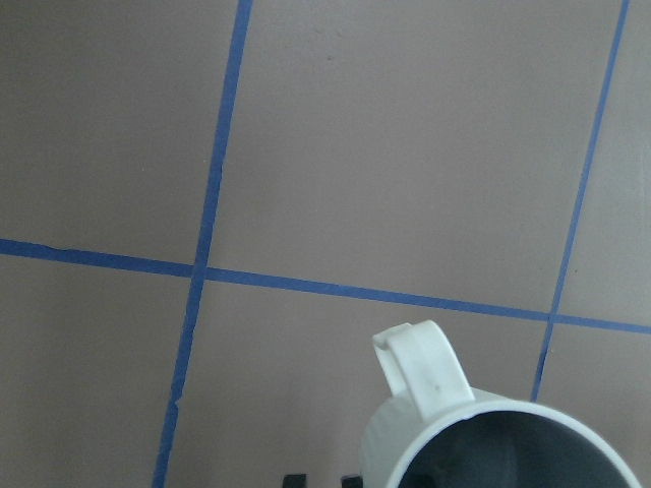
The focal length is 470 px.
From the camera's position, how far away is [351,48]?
0.39m

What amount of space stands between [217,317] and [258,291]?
3.8 cm

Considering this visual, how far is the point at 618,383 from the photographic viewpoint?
1.942ft

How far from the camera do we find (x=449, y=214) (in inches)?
17.73

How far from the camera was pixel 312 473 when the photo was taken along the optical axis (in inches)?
16.69

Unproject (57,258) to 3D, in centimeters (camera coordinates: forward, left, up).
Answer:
(32.0, 18.2, -0.8)

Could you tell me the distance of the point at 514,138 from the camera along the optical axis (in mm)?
472

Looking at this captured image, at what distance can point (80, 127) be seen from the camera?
1.036 feet

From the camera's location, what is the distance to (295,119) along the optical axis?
376mm

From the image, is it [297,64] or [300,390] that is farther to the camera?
[300,390]

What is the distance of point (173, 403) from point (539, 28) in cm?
48.2

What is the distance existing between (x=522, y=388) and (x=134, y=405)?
1.309 feet

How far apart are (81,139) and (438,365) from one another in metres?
0.28

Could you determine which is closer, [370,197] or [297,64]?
[297,64]

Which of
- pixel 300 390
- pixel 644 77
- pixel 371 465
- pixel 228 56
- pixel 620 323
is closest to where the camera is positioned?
pixel 371 465

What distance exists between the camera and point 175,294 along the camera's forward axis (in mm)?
355

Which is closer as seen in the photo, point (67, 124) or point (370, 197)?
point (67, 124)

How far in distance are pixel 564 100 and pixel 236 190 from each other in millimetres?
360

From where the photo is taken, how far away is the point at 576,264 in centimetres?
53.2

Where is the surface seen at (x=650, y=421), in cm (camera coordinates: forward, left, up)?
(63.1, -43.6, -23.5)

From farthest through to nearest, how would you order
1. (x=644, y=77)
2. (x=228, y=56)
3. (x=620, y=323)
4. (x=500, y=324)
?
(x=620, y=323), (x=644, y=77), (x=500, y=324), (x=228, y=56)

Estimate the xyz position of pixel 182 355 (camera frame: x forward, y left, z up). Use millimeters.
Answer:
(363, 110, -83)

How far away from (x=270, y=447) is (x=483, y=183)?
1.032 feet
